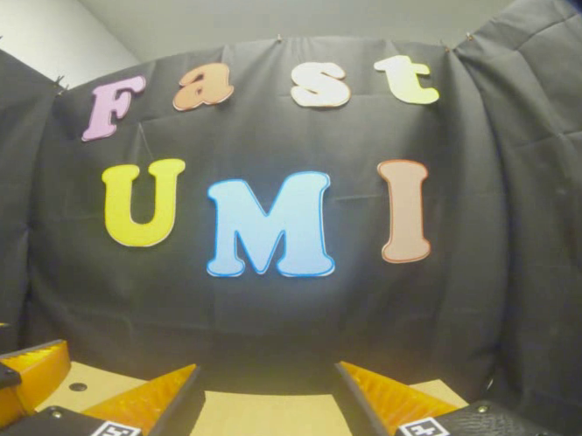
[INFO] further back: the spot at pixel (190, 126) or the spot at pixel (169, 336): the spot at pixel (190, 126)
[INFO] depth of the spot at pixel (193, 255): 0.74 meters
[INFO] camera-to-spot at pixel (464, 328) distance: 0.66 meters
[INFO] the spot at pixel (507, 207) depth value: 0.70 meters
